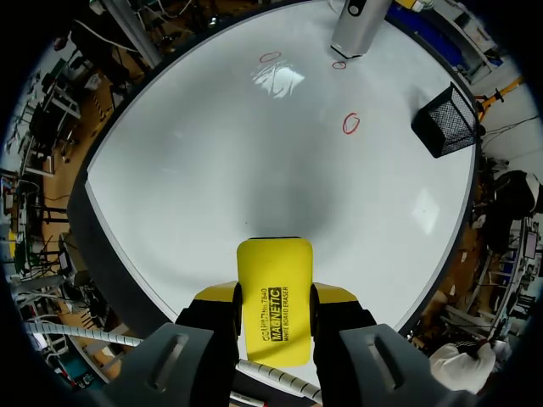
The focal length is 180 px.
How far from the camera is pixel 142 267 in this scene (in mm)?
183

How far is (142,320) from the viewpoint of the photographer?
17.7 cm

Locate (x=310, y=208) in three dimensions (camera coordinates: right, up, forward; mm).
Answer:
(38, -1, 190)

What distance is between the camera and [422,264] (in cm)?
18.6

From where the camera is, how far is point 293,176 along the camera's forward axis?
0.19 meters

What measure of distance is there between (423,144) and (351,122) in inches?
5.39

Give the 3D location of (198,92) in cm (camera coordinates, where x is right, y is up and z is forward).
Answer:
(-11.1, 16.4, 20.0)

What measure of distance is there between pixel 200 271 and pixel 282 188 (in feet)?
0.44

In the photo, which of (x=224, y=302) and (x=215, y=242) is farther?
(x=215, y=242)

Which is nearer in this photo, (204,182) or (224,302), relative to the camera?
(224,302)

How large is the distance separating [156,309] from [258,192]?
0.22m

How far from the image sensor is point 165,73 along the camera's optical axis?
20.5cm

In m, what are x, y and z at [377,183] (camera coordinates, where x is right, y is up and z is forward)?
(0.125, 0.029, 0.193)

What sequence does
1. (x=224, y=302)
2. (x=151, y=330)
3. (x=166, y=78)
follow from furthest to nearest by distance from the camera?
(x=166, y=78) → (x=151, y=330) → (x=224, y=302)

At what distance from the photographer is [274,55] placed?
0.21 m

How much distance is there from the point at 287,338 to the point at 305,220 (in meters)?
0.12

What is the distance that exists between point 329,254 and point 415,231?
133 millimetres

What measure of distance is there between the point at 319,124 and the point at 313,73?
0.09m

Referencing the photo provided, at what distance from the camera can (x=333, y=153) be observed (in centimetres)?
19.5

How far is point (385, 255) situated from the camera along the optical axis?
0.613 feet

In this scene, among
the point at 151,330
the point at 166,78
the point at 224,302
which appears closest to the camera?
the point at 224,302

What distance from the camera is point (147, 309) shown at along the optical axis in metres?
0.18
